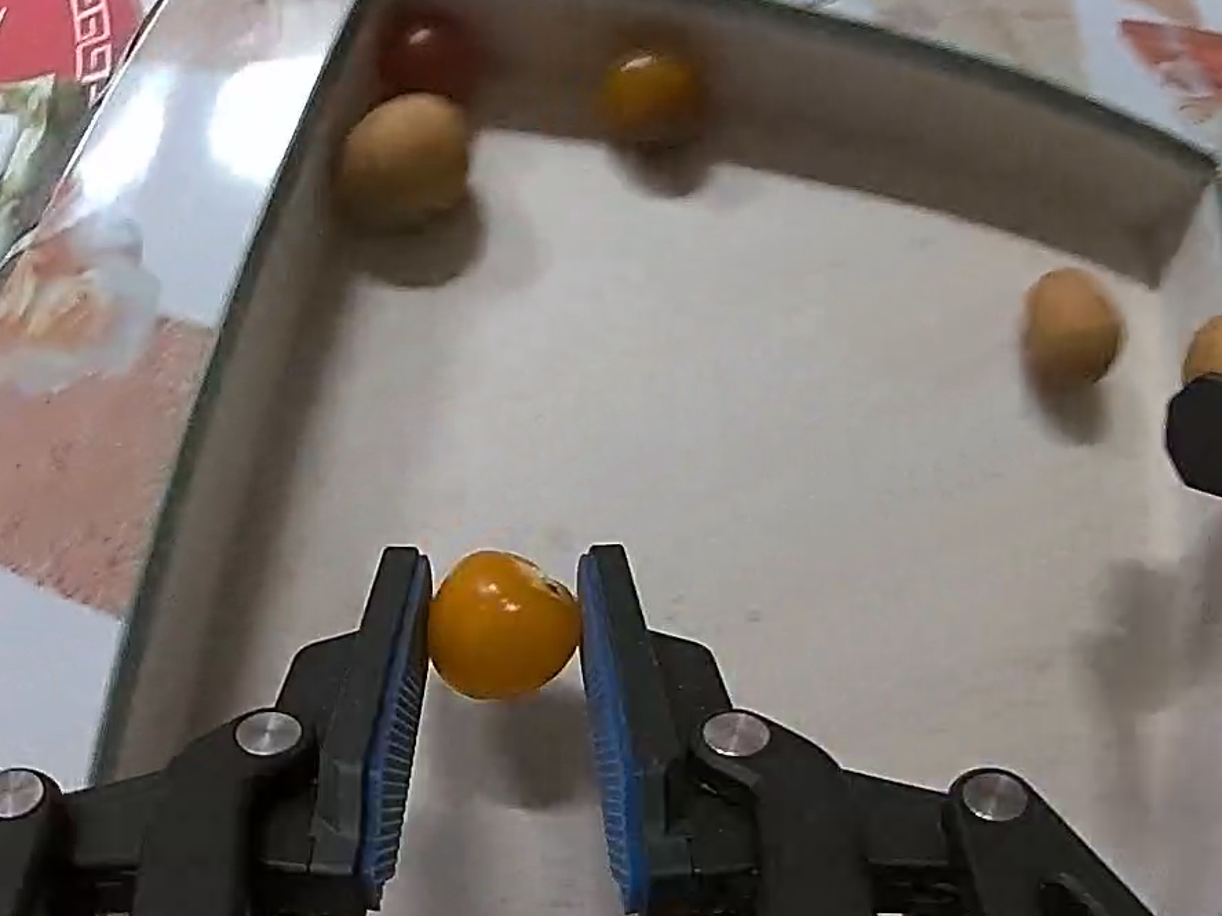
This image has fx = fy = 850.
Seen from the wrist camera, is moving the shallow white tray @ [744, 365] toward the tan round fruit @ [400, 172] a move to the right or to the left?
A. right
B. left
B. left

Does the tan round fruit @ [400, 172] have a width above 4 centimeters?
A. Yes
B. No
B. No

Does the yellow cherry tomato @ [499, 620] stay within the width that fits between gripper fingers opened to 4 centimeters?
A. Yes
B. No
A. Yes

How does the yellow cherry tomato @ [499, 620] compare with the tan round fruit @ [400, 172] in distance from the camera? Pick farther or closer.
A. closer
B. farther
A. closer

